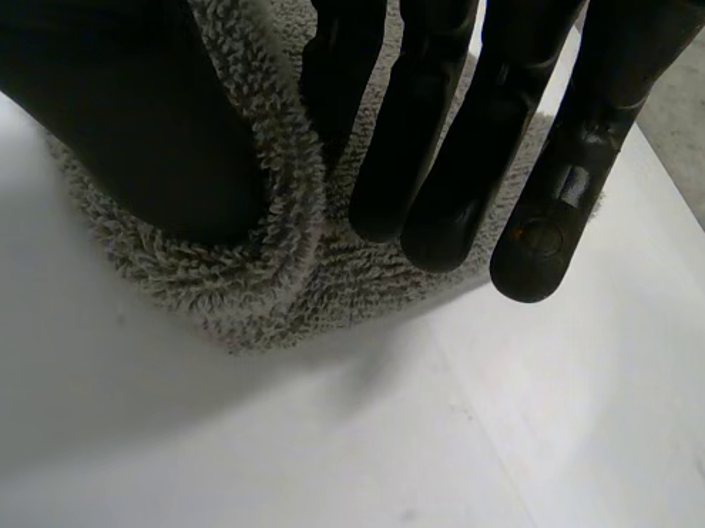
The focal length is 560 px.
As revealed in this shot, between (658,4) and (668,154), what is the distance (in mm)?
606

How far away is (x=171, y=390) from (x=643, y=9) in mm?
117

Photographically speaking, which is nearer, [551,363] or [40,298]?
[40,298]

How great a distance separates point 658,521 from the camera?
234 millimetres

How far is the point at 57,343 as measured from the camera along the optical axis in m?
0.112

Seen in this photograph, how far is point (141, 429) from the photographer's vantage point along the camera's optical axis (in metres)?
0.115

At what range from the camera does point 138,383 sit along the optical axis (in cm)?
11.9

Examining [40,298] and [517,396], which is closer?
[40,298]

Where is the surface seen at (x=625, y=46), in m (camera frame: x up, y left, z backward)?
(0.040, -0.050, -0.103)

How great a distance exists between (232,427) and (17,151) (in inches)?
3.13

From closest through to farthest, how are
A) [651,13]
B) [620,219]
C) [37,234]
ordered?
1. [651,13]
2. [37,234]
3. [620,219]

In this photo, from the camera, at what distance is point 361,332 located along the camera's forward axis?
0.559ft

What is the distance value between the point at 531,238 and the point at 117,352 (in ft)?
0.294

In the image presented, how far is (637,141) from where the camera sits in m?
0.580

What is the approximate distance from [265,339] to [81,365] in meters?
0.045

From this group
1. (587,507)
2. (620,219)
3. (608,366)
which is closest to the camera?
(587,507)

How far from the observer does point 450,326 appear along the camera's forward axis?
202mm

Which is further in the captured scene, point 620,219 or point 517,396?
point 620,219

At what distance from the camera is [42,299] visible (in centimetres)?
11.5

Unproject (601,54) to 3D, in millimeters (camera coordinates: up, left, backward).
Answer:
(40, -47, -107)

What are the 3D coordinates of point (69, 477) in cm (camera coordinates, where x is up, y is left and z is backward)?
(-4.0, 5.3, -10.3)

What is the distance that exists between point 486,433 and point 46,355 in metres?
0.136

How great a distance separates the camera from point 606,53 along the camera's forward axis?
10.6 cm
